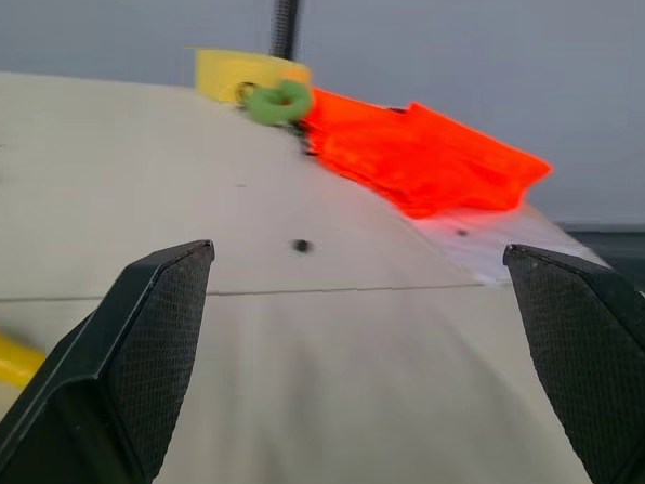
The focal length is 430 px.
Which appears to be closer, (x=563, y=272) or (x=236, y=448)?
(x=563, y=272)

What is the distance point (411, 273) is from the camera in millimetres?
281

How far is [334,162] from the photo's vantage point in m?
0.414

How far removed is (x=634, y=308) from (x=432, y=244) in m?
0.258

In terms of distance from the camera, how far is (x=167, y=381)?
0.072 metres

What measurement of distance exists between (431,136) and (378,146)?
0.205ft

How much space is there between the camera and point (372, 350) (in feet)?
0.681

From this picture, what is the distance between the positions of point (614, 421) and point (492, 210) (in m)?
0.360

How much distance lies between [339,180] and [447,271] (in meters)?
0.153

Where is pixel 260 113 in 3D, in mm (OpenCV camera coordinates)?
(-72, -149, 489)

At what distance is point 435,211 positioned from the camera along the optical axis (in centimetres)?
36.9

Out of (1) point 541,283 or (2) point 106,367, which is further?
(1) point 541,283

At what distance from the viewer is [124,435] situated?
2.40 inches

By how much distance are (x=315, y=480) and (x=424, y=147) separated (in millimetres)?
335

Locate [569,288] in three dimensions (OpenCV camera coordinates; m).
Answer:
(0.044, 0.008, 0.076)

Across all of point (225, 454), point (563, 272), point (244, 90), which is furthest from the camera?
point (244, 90)

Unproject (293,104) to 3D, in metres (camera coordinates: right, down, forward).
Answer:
(-0.033, -0.157, 0.484)

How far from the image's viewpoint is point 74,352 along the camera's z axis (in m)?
0.059

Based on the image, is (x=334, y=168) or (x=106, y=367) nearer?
(x=106, y=367)

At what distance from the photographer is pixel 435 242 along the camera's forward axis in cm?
32.7

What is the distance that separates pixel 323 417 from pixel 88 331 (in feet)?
0.411

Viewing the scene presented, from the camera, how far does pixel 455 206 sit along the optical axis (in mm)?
385

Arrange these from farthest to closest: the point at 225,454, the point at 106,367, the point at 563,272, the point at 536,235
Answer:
the point at 536,235, the point at 225,454, the point at 563,272, the point at 106,367
